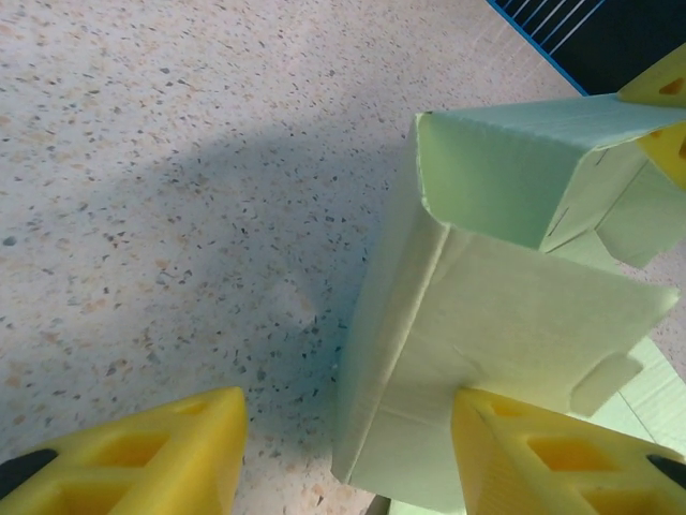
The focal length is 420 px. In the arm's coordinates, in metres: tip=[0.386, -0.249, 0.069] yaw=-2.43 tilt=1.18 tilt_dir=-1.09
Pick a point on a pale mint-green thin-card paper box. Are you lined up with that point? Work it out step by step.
Pale mint-green thin-card paper box: pixel (494, 292)
Where the gripper would land if lowered straight down: (265, 456)
Gap right in the image ≈ 0.008 m
Gap up in the image ≈ 0.010 m
Image right, in the arm's axes = (cos(yaw), sin(yaw)) = (cos(-2.43), sin(-2.43)) = (-0.757, -0.653)
Image up, in the arm's axes = (-sin(yaw), cos(yaw)) = (0.653, -0.757)
Move = gap right * image right + gap up * image up = 0.008 * (-0.757, -0.653) + 0.010 * (0.653, -0.757) = (0.000, -0.013) m
Target = tip + move = (0.386, -0.249) + (0.000, -0.013) = (0.386, -0.262) m
Length of the move = sqrt(0.000^2 + (-0.013)^2) = 0.013 m
Lined up (within 0.02 m)? 0.013 < 0.02, so yes
